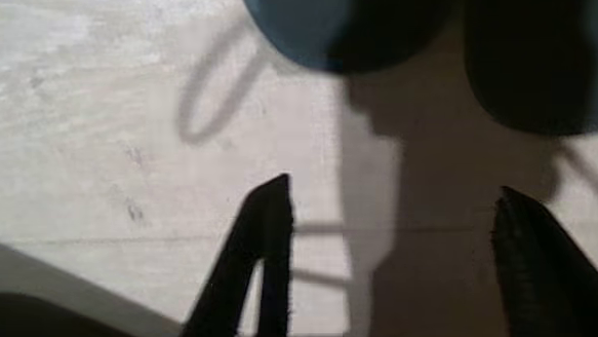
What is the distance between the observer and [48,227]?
0.37m

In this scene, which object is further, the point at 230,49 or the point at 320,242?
the point at 320,242

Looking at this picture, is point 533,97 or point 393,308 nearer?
point 533,97

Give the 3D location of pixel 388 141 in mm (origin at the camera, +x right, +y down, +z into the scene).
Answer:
(43, -13, 319)

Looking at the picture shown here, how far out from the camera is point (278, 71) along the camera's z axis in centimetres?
29.5

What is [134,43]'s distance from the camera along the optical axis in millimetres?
290

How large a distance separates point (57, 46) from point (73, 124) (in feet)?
0.14

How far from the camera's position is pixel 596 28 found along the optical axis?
0.867 ft

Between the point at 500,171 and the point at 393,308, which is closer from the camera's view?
the point at 500,171

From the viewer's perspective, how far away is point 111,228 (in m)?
0.37

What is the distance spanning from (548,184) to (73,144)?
0.774 ft

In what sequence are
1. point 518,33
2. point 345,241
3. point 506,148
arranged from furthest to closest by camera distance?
point 345,241
point 506,148
point 518,33

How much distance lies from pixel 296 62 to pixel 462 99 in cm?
7.7

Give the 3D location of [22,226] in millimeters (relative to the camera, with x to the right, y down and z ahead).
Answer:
(-151, 32, 373)

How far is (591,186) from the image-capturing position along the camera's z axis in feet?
1.08

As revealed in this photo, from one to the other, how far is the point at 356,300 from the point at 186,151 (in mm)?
148

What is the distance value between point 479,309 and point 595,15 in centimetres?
20.8

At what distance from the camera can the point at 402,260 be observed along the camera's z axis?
379 millimetres

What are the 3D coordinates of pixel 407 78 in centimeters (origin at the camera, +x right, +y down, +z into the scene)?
(4.8, -3.9, 29.4)

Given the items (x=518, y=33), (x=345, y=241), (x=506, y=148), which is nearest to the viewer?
(x=518, y=33)

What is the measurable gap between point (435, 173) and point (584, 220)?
90 mm

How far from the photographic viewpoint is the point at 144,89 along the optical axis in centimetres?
30.6

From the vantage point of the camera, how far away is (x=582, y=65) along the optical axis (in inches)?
10.85
